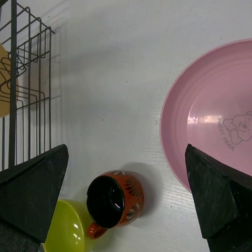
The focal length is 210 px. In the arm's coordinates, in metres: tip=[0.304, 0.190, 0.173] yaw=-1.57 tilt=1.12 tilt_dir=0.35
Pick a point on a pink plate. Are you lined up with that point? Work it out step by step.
Pink plate: at (233, 121)
Going straight down, the gripper lands at: (199, 151)
Gap right in the image ~ 0.046 m
Gap up in the image ~ 0.038 m
Image right, in the arm's axes = (cos(yaw), sin(yaw)) = (cos(-1.57), sin(-1.57)) = (0.001, -1.000)
Image up, in the arm's axes = (-sin(yaw), cos(yaw)) = (1.000, 0.001)
Move = gap right * image right + gap up * image up = 0.046 * (0.001, -1.000) + 0.038 * (1.000, 0.001) = (0.038, -0.046) m
Goal = tip + move = (0.304, 0.190) + (0.038, -0.046) = (0.342, 0.144) m
Distance to move = sqrt(0.038**2 + (-0.046)**2) = 0.060 m
Lined up (within 0.02 m)? 0.060 >= 0.02, so no
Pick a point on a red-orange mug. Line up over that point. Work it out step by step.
Red-orange mug: at (115, 198)
Going straight down, the gripper lands at: (199, 151)
Gap right in the image ~ -0.133 m
Gap up in the image ~ -0.076 m
Image right, in the arm's axes = (cos(yaw), sin(yaw)) = (cos(-1.57), sin(-1.57)) = (0.001, -1.000)
Image up, in the arm's axes = (-sin(yaw), cos(yaw)) = (1.000, 0.001)
Move = gap right * image right + gap up * image up = -0.133 * (0.001, -1.000) + (-0.076) * (1.000, 0.001) = (-0.076, 0.133) m
Goal = tip + move = (0.304, 0.190) + (-0.076, 0.133) = (0.228, 0.323) m
Distance to move = sqrt((-0.076)**2 + 0.133**2) = 0.153 m
Lined up before the move (within 0.02 m)? 0.153 >= 0.02, so no
